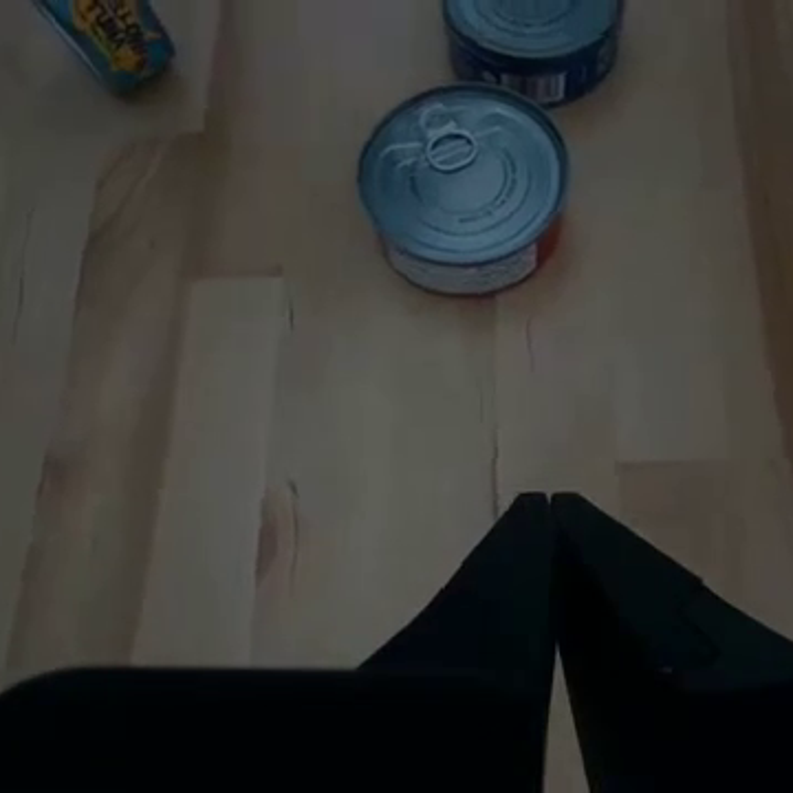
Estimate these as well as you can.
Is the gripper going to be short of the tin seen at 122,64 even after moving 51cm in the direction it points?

no

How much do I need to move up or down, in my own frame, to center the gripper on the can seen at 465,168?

4.2cm up

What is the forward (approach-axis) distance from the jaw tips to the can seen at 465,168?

roughly 20.9cm

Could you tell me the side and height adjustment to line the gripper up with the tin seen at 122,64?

17.9cm to the left and 8.6cm up

